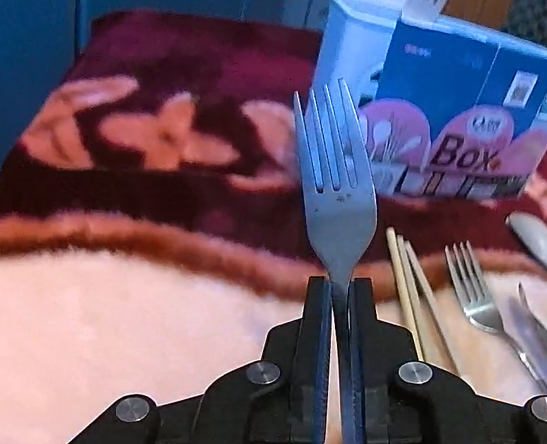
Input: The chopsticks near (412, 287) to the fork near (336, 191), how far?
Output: 11.0 cm
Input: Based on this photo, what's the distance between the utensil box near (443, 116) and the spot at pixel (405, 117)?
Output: 2.3 cm
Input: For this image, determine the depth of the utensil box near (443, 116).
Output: 23.2 cm
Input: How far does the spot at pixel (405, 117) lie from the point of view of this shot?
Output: 23.4 cm
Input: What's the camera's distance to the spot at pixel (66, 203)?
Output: 22.3 cm
